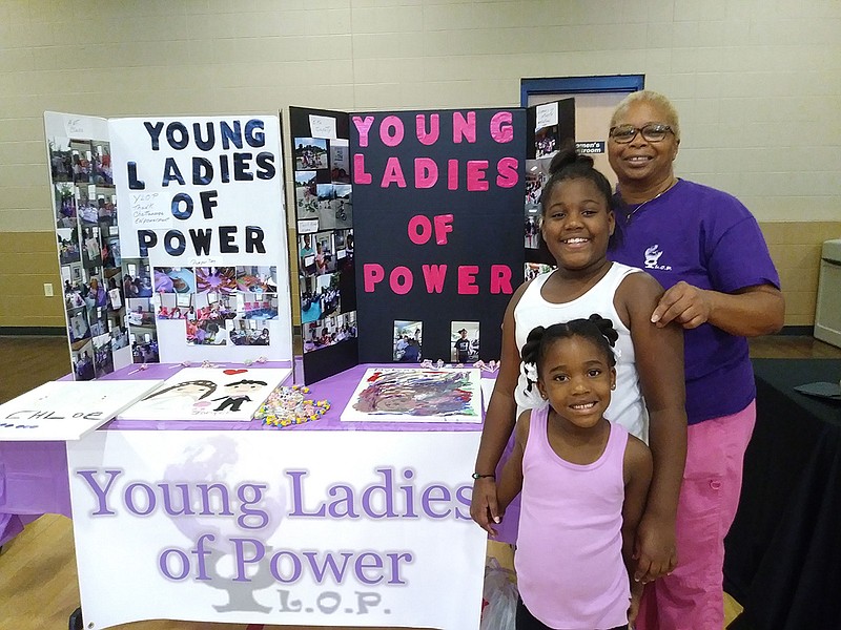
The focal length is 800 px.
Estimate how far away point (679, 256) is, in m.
2.07
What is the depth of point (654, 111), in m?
2.07
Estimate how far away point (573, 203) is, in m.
1.94
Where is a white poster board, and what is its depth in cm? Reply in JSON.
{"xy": [207, 231], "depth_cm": 287.4}
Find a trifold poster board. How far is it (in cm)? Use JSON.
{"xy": [407, 233], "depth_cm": 285.8}
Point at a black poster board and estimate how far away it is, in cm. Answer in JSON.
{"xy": [324, 242], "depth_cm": 272.3}
